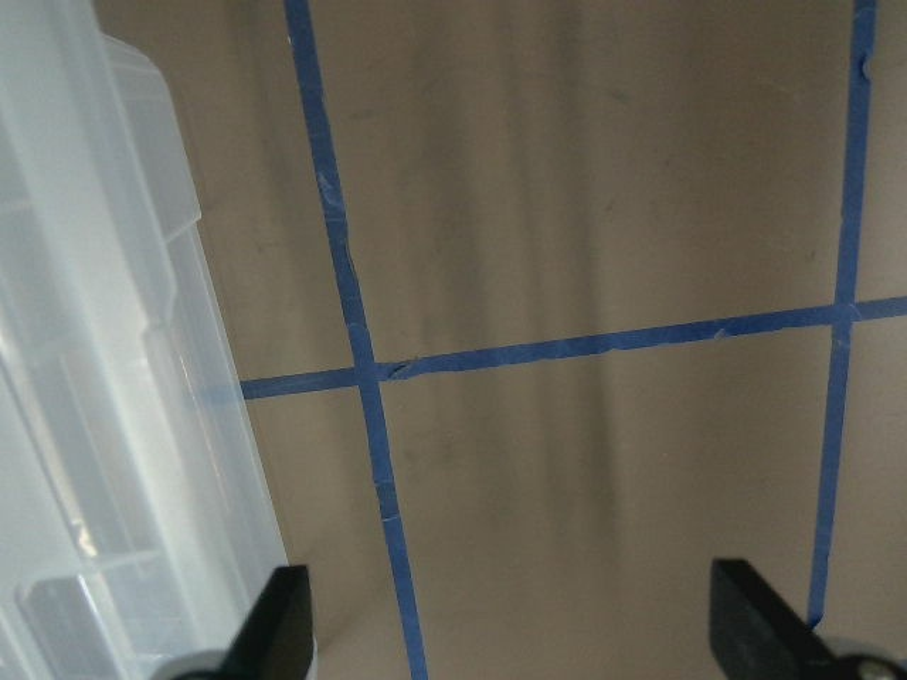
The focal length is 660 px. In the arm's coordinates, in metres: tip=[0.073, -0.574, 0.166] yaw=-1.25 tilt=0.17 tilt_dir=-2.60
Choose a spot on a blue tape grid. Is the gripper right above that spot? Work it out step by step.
Blue tape grid: pixel (367, 383)
Spot straight below the gripper: (467, 361)
Offset right in the picture ≈ -0.050 m
Offset up in the picture ≈ -0.010 m
Picture right, in the arm's axes = (cos(yaw), sin(yaw)) = (cos(-1.25), sin(-1.25)) = (0.315, -0.949)
Picture up, in the arm's axes = (-sin(yaw), cos(yaw)) = (0.949, 0.315)
Move = offset right × picture right + offset up × picture up = -0.050 × (0.315, -0.949) + (-0.010) × (0.949, 0.315) = (-0.025, 0.044) m
Goal = tip + move = (0.073, -0.574) + (-0.025, 0.044) = (0.048, -0.530) m
Length of the move = √((-0.025)² + 0.044²) = 0.051 m
Lined up (within 0.02 m)? 0.051 ≥ 0.02, so no
